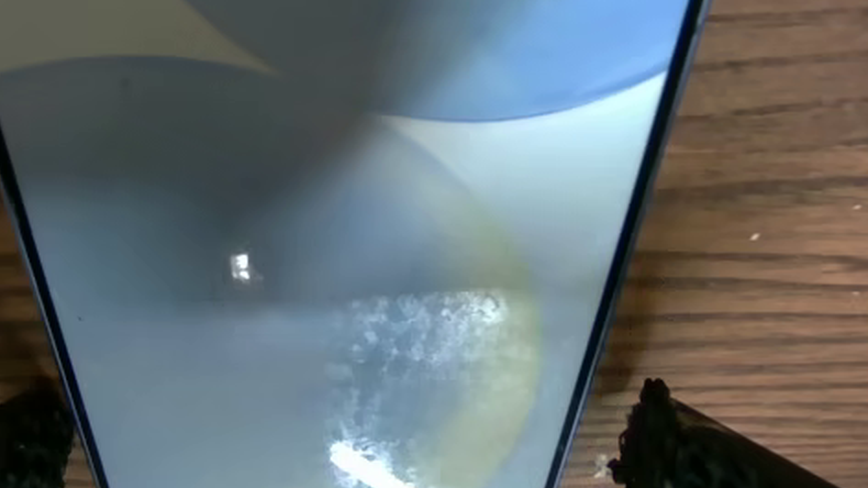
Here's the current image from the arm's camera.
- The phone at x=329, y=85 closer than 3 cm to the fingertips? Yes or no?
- No.
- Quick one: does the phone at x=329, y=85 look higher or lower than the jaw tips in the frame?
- Higher.
